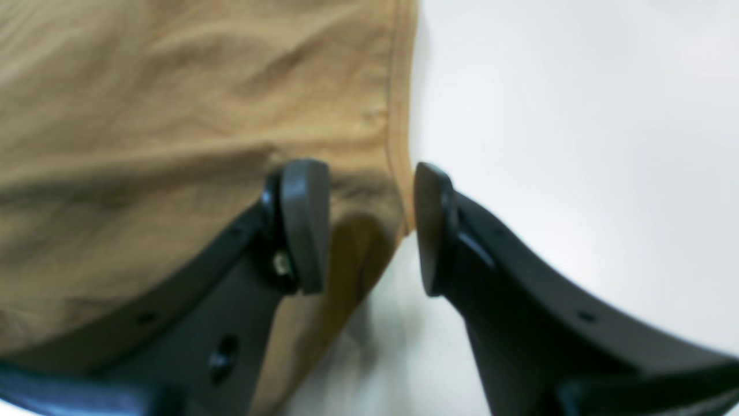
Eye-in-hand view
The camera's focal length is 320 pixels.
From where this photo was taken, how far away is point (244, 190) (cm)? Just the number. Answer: 12.5
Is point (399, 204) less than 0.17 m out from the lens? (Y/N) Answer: Y.
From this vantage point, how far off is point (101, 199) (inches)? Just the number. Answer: 4.8
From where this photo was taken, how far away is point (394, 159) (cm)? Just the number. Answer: 12.3
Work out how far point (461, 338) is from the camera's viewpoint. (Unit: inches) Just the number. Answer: 5.2
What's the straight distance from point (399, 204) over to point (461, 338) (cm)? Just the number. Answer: 6.3
